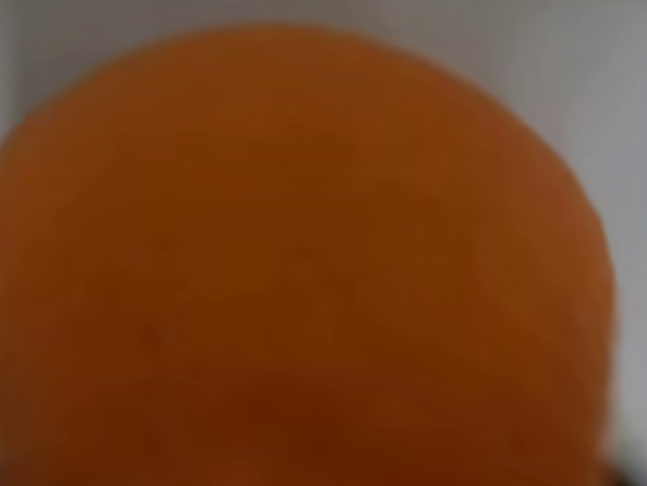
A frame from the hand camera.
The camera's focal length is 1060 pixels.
**Question:** what is distance of the spot at pixel column 577, row 41 to the camera
**Answer:** Approximately 139 mm.

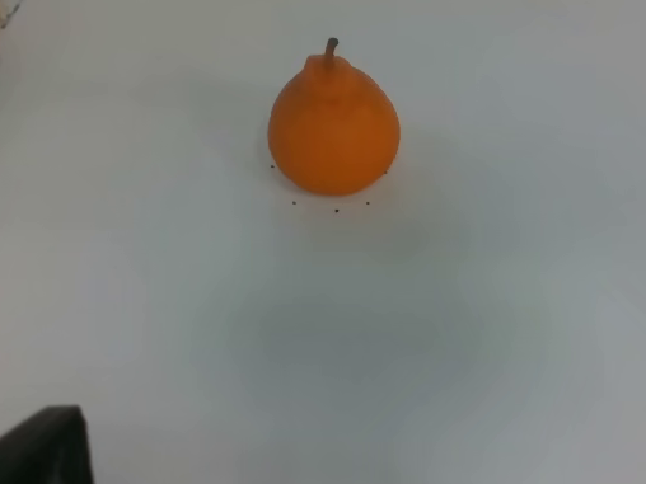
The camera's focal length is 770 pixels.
**Question:** what is distance of the spot at pixel column 385, row 196 to the camera
**Answer:** Approximately 514 mm.

